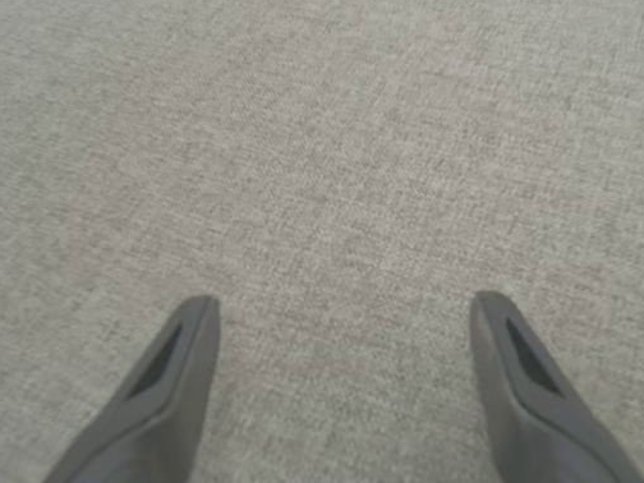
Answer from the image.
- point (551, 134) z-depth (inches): 5
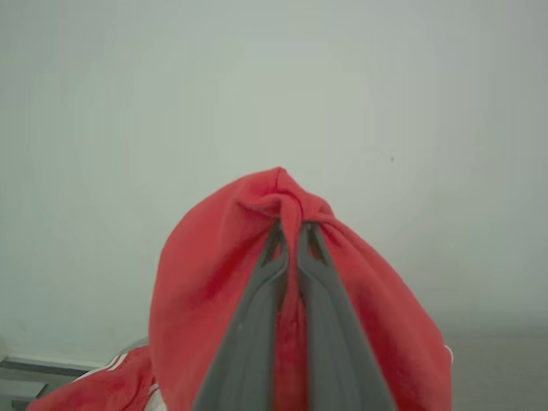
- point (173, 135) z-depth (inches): 18
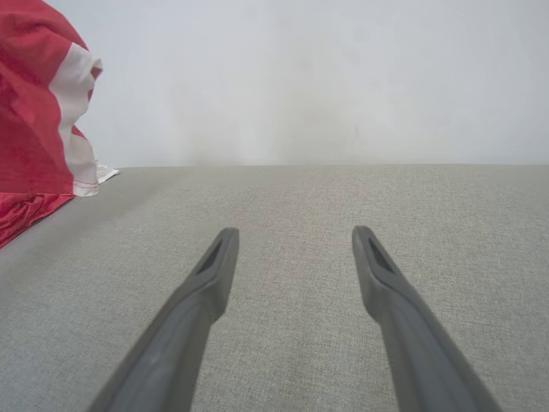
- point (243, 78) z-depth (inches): 23
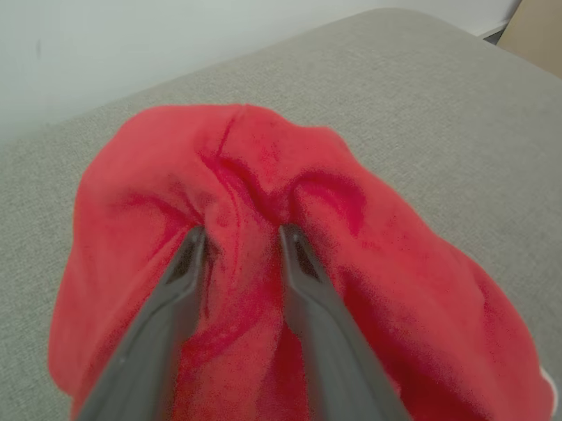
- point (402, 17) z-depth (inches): 17
